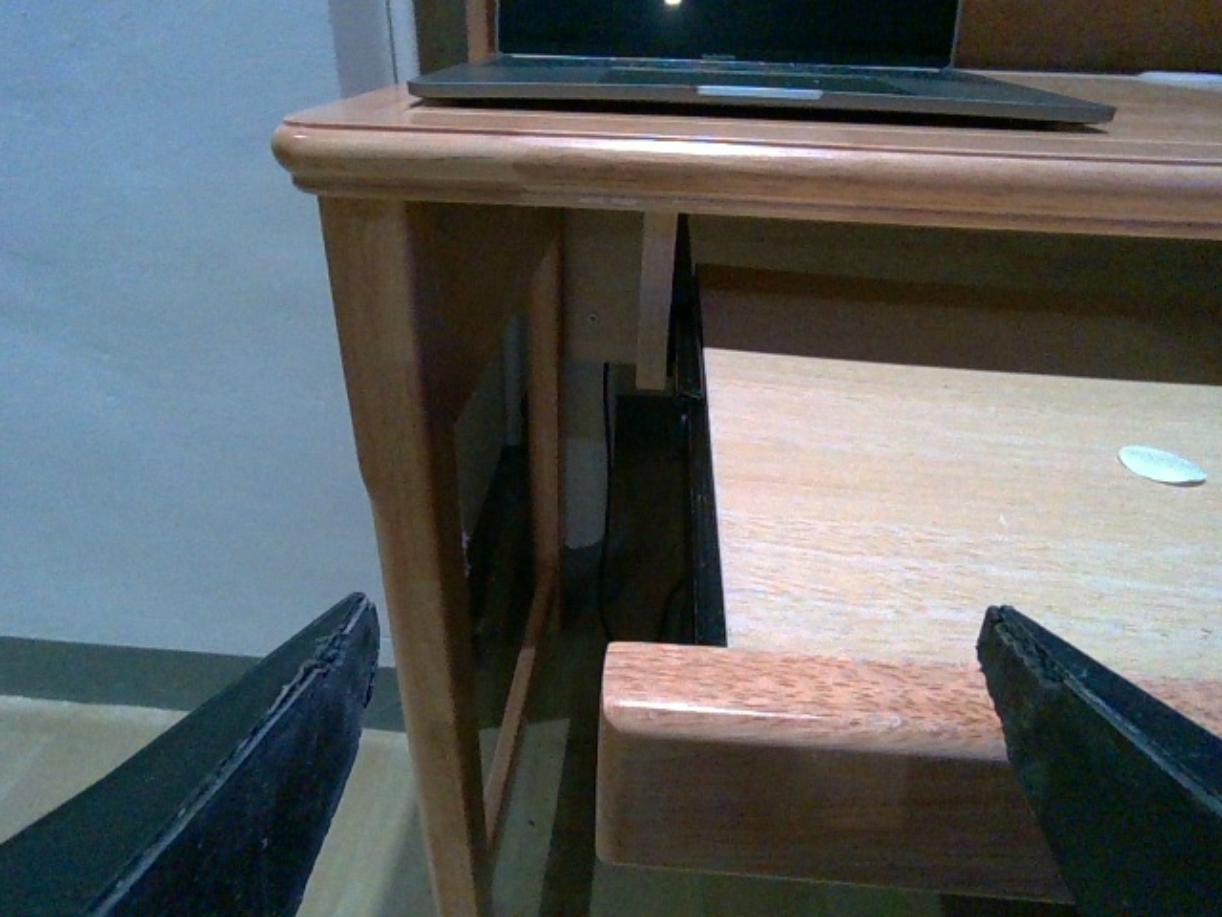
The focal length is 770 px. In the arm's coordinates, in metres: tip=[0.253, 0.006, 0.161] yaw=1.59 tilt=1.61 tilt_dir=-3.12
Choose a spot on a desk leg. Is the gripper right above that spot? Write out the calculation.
Desk leg: pixel (411, 495)
Spot straight below the gripper: (653, 877)
Offset right in the image ≈ -0.103 m
Offset up in the image ≈ 0.252 m
Image right, in the arm's axes = (cos(yaw), sin(yaw)) = (cos(1.59), sin(1.59)) = (-0.019, 1.000)
Image up, in the arm's axes = (-sin(yaw), cos(yaw)) = (-1.000, -0.019)
Move = offset right × image right + offset up × image up = -0.103 × (-0.019, 1.000) + 0.252 × (-1.000, -0.019) = (-0.250, -0.108) m
Target = tip + move = (0.253, 0.006) + (-0.250, -0.108) = (0.003, -0.102) m
Length of the move = √((-0.250)² + (-0.108)²) = 0.272 m
Lined up (within 0.02 m)? 0.272 ≥ 0.02, so no
